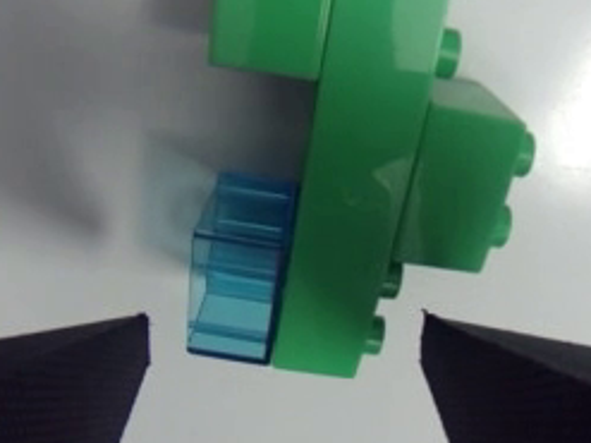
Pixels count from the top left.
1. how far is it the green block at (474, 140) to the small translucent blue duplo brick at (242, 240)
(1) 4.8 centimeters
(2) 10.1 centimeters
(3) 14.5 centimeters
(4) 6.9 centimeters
(1)
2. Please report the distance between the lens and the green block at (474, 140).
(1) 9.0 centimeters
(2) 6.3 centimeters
(1)
